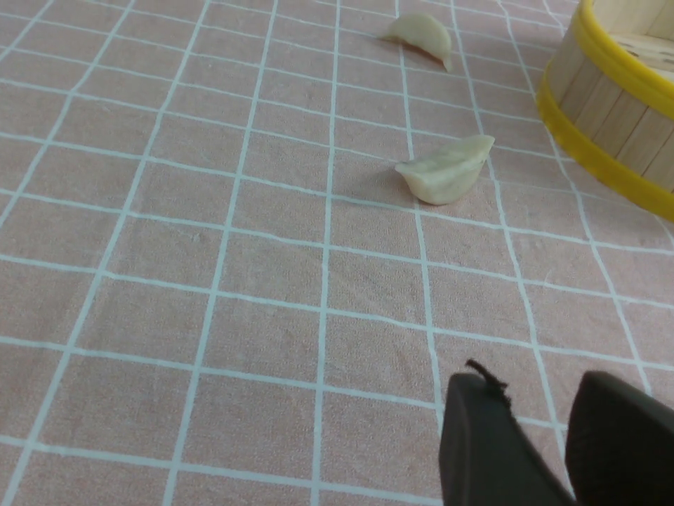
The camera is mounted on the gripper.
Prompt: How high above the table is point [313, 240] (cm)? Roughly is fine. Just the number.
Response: 0

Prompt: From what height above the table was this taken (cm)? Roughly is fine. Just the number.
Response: 20

